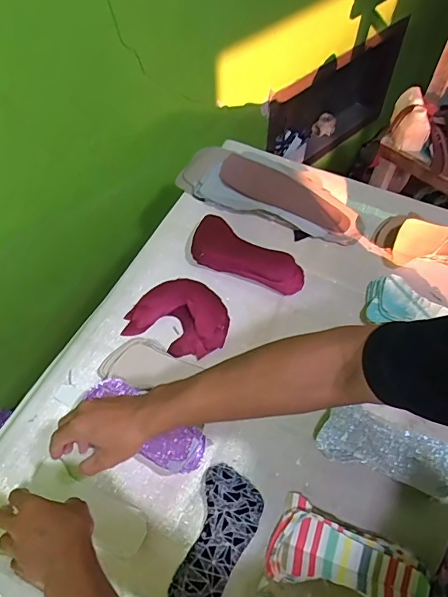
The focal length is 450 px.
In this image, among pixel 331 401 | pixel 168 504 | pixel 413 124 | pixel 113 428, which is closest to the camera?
pixel 331 401

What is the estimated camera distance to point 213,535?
21.48 inches

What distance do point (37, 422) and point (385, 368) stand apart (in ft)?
1.62

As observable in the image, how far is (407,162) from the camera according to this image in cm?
108.5

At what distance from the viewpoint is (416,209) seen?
81.8 cm

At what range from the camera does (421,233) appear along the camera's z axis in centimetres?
73.7

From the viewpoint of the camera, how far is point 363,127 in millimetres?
1607

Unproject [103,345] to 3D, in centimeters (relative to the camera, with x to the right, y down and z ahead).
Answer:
(-18.8, 7.4, 69.8)

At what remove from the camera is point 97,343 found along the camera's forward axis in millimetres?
701

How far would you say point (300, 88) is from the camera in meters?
1.25

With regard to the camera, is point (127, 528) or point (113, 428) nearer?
point (113, 428)

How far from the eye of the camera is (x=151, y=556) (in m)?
0.54

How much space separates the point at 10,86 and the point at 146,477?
64.9 centimetres

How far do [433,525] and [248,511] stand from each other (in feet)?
0.77

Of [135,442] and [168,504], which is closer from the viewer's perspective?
[135,442]

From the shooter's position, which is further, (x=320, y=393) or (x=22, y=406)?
(x=22, y=406)

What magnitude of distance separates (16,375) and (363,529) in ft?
3.21

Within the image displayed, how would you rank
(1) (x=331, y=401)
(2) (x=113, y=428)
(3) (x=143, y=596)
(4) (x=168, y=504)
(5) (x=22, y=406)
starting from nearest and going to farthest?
(1) (x=331, y=401)
(2) (x=113, y=428)
(3) (x=143, y=596)
(4) (x=168, y=504)
(5) (x=22, y=406)

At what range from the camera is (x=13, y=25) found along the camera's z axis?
68.9 centimetres

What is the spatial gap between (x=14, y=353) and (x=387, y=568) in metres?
0.98

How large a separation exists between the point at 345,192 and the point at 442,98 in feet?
1.96

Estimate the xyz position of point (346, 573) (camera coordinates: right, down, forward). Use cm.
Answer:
(14.0, 31.5, 51.0)

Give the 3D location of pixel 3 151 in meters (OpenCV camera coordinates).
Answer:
(-0.388, -0.258, 0.789)
